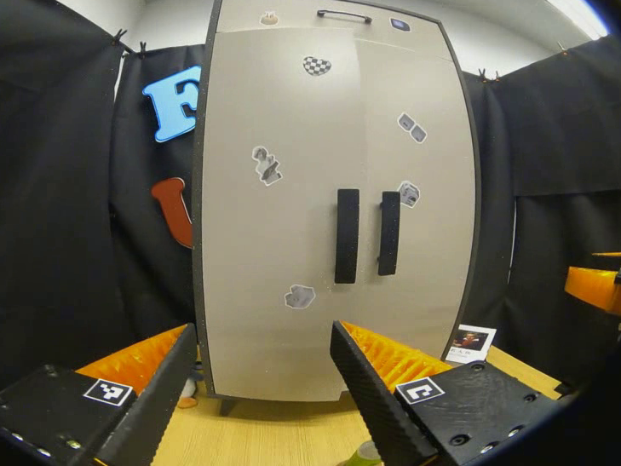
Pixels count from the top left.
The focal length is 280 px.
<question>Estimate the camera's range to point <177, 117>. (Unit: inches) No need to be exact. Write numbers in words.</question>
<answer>thirty-eight inches</answer>
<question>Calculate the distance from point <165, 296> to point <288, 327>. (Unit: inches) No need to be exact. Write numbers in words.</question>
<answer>thirty-seven inches</answer>
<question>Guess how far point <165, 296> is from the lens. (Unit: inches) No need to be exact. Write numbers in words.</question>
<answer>forty-five inches</answer>
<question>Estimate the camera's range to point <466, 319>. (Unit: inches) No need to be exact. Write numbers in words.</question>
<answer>fifty-one inches</answer>
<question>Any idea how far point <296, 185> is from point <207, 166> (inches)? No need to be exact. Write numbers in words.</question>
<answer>six inches</answer>
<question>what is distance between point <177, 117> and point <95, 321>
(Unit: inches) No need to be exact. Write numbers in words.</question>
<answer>forty-one inches</answer>
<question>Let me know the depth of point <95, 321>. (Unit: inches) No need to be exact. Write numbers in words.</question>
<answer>thirty-one inches</answer>
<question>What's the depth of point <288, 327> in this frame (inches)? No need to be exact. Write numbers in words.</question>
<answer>nineteen inches</answer>
